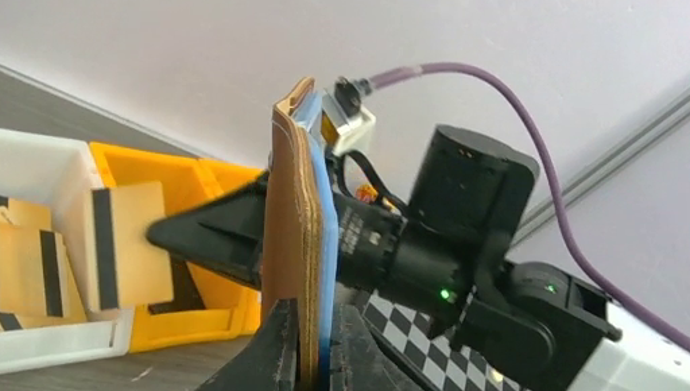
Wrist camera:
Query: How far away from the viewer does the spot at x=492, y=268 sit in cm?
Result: 35.2 cm
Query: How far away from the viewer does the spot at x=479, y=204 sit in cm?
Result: 34.9 cm
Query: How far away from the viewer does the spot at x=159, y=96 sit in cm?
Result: 70.6 cm
